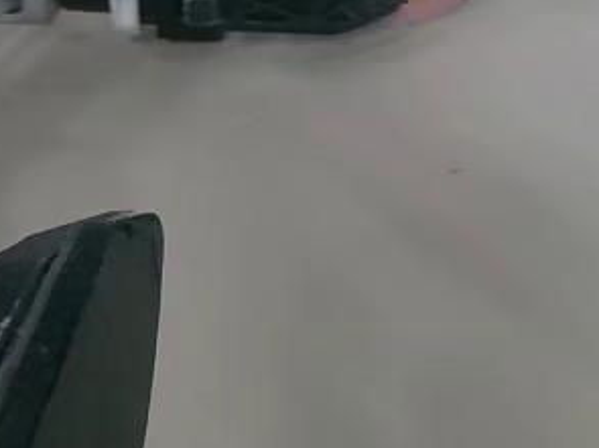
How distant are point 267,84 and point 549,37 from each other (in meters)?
0.112

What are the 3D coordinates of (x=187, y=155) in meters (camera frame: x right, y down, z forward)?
(-0.040, -0.025, 0.286)

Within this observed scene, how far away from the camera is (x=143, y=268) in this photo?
0.093 m

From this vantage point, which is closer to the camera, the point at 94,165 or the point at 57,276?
the point at 57,276

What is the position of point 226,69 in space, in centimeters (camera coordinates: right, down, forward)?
(-3.0, -6.3, 32.2)

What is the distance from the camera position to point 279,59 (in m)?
0.322

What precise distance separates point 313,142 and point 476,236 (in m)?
0.074

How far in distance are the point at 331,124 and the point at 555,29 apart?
0.102 metres

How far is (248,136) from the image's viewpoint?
0.942 ft

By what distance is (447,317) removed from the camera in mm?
208

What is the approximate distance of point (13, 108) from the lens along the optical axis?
0.330m

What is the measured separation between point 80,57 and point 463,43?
0.168 m

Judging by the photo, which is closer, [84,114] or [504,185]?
[504,185]

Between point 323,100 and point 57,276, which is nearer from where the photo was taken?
point 57,276

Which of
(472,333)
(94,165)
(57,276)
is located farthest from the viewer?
(94,165)

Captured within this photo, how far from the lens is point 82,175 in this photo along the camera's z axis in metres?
0.289

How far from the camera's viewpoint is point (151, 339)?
95 mm

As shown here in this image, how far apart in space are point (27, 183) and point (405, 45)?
0.153 m

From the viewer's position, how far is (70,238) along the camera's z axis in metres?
0.079

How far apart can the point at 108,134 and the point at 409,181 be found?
121mm

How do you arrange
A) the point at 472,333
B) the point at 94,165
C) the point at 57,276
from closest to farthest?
the point at 57,276
the point at 472,333
the point at 94,165

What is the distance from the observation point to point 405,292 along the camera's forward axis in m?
0.218

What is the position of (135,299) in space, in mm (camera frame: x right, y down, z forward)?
(-18, 8, 88)
